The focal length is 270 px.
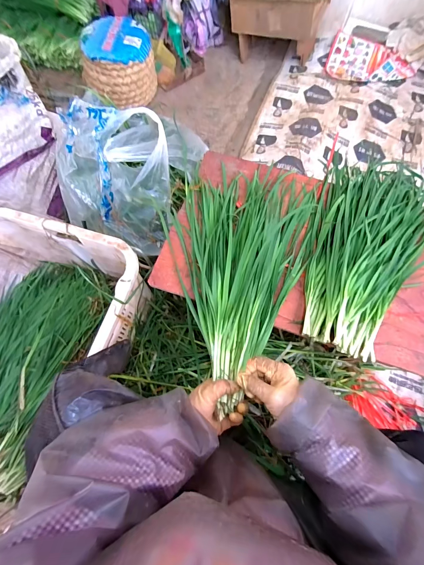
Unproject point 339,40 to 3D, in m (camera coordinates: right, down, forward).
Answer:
(0.554, -1.052, 1.175)

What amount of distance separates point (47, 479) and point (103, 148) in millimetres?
625

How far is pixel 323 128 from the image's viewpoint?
1037 mm

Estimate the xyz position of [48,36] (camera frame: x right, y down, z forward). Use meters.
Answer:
(-0.711, -1.069, 1.172)

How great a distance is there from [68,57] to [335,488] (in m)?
1.680

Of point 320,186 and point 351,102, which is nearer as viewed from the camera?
point 320,186

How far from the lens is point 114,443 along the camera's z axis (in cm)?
36.1

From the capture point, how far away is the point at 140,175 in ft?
2.127

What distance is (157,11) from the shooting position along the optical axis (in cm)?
109.1

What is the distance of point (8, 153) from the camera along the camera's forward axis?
2.849 ft

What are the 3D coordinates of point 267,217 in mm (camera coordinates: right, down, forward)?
(123, -143, 593)

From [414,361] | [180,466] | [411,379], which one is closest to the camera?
[180,466]

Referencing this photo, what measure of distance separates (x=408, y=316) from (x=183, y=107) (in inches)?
46.14

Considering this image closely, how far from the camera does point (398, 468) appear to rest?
13.25 inches

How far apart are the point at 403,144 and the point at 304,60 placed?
1.783ft

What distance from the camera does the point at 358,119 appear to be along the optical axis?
3.469ft

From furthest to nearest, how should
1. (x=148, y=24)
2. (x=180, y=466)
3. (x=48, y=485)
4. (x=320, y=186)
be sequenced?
1. (x=148, y=24)
2. (x=320, y=186)
3. (x=180, y=466)
4. (x=48, y=485)

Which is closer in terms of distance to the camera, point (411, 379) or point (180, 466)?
point (180, 466)

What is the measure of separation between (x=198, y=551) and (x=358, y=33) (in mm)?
1741

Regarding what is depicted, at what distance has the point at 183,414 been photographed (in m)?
0.409

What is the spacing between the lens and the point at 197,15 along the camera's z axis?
1.138 meters

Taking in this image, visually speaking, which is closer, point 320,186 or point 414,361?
point 414,361

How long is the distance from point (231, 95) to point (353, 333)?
118.3 cm
